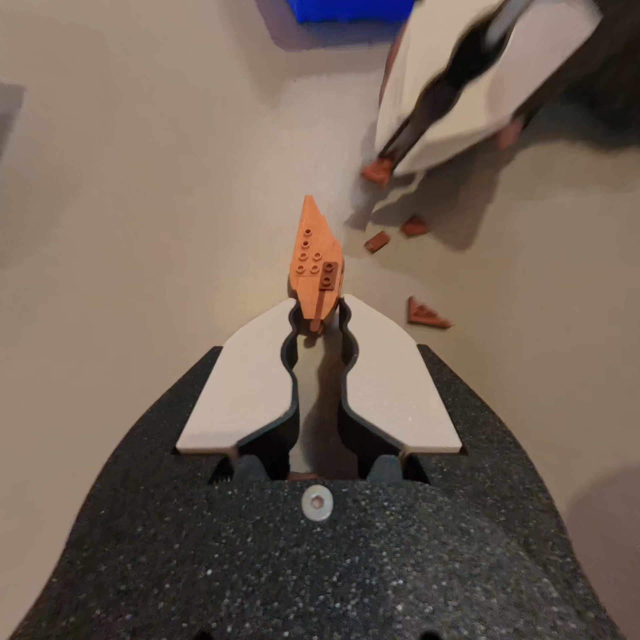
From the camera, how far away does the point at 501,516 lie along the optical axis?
0.051 metres

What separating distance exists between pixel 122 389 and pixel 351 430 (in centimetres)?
11.6

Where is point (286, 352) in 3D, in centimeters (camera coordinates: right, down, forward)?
(-1.2, 1.2, 9.6)

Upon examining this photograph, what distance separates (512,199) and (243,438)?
24.9 centimetres

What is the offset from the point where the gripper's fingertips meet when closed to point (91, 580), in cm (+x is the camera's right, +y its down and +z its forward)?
(-3.4, 4.9, -10.3)

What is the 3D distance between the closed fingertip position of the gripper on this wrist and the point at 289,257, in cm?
3.6

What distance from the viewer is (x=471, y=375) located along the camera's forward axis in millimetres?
164

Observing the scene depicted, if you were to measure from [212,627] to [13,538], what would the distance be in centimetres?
13.4

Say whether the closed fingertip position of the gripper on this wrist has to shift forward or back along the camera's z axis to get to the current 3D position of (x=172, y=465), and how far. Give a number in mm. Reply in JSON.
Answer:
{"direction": "back", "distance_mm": 85}

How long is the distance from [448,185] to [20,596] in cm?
30.6

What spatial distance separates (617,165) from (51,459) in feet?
1.457

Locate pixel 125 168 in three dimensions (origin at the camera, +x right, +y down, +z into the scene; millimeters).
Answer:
(-112, -87, 154)

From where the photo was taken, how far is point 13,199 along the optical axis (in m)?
0.139

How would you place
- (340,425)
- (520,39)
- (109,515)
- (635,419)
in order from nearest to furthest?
1. (109,515)
2. (340,425)
3. (520,39)
4. (635,419)

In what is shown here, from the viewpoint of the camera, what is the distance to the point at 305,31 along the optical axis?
207 mm

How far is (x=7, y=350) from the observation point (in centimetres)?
12.2

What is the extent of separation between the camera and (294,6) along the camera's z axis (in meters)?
0.198

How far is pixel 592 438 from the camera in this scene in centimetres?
17.0

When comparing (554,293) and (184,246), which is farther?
(554,293)

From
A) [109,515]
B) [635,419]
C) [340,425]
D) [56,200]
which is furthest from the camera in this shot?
[635,419]

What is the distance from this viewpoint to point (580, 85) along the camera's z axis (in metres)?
0.229

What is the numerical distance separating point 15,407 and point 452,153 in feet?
0.778

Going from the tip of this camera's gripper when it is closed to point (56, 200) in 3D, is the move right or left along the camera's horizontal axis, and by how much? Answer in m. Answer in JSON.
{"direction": "left", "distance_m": 0.139}

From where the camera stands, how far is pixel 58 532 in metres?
0.109

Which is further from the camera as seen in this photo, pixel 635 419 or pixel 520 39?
pixel 635 419

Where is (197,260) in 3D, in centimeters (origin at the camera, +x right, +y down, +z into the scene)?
(-6.8, -3.3, 14.9)

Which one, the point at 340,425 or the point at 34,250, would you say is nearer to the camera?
the point at 340,425
